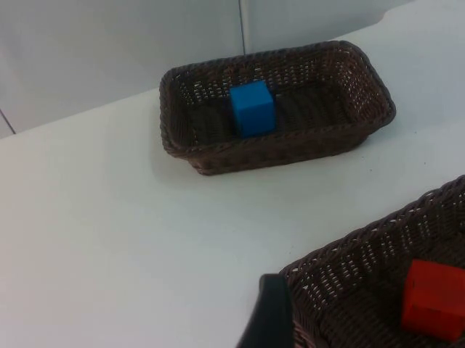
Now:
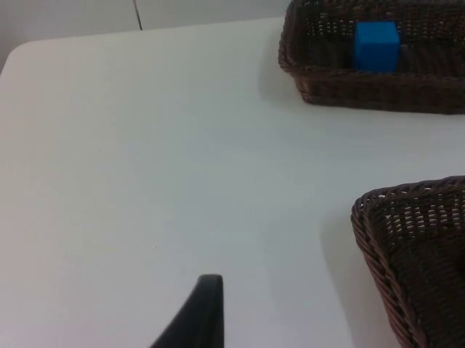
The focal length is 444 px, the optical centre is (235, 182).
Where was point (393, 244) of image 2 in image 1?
[319, 309]
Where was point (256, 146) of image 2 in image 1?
[164, 237]
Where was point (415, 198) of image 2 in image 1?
[326, 263]
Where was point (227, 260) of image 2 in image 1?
out of view
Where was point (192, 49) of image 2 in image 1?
[74, 144]
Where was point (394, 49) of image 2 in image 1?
[270, 108]
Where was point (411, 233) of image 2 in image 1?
[332, 293]
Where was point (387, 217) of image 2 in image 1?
[305, 287]
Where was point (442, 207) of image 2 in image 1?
[352, 262]
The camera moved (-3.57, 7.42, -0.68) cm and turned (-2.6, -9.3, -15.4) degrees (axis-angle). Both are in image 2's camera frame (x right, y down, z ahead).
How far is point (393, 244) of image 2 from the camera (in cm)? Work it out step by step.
In image 1: (319, 309)
Lens distortion: small
Corrected for the turn = (319, 309) rotated by (2.6, 9.3, 15.4) degrees = (358, 320)
Disparity in y = 320 - 244 = 76 px
Pixels from centre = 320 - 182 = 138 px
Depth = (focal length * move down - pixels from centre * move ahead) / disparity = (444 * 7.42 - 138 * (-0.68)) / 76 = (3294.48 - (-93.84)) / 76 = 3388.32 / 76 = 44.6 cm
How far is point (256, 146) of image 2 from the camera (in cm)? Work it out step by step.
In image 1: (164, 237)
Lens distortion: small
Corrected for the turn = (164, 237) rotated by (2.6, 9.3, 15.4) degrees = (227, 205)
Disparity in y = 205 - 146 = 59 px
Pixels from centre = 205 - 182 = 23 px
Depth = (focal length * move down - pixels from centre * move ahead) / disparity = (444 * 7.42 - 23 * (-0.68)) / 59 = (3294.48 - (-15.64)) / 59 = 3310.12 / 59 = 56.1 cm
